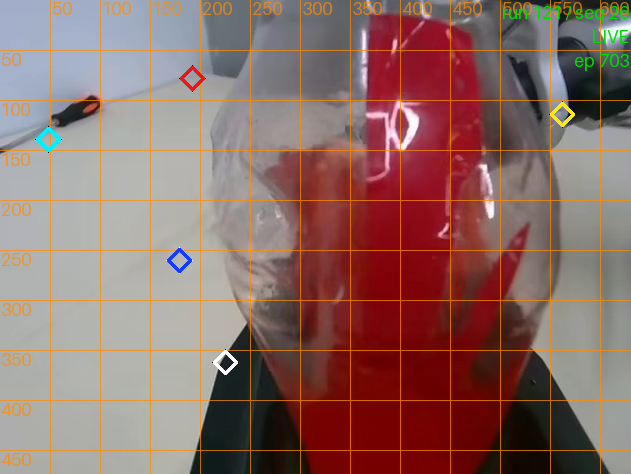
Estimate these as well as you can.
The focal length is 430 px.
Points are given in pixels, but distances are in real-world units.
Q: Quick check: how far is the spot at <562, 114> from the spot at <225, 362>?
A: 23.9 centimetres
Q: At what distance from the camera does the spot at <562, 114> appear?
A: 23.4 centimetres
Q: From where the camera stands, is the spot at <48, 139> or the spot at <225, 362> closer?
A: The spot at <225, 362>
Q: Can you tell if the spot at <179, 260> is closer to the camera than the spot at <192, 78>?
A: Yep
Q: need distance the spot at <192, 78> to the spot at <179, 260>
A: 59.1 centimetres
